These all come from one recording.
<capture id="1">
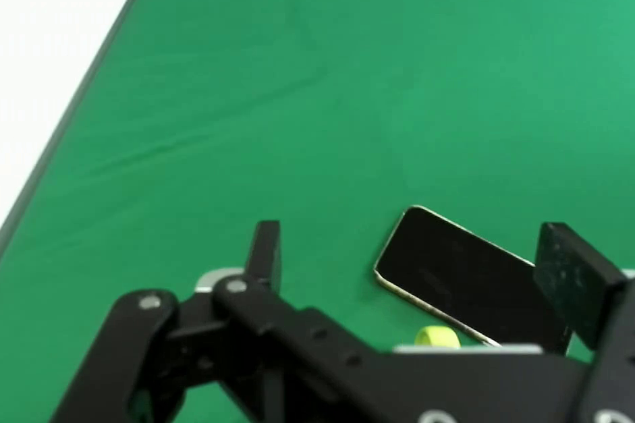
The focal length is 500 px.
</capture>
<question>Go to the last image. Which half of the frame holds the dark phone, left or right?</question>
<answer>Right.</answer>
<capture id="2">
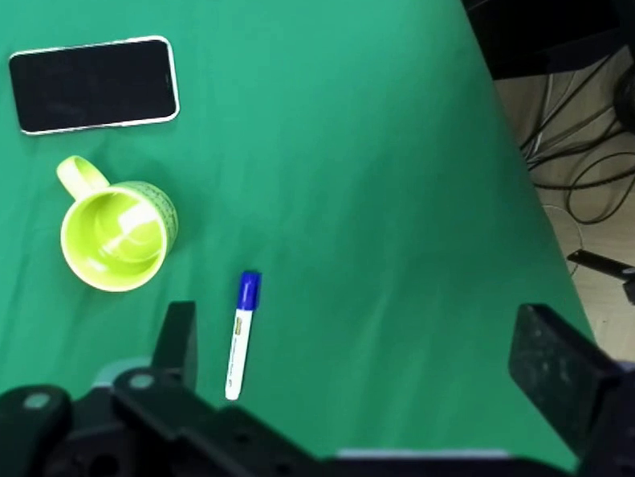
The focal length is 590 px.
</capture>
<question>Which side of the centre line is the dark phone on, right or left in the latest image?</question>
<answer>Left.</answer>
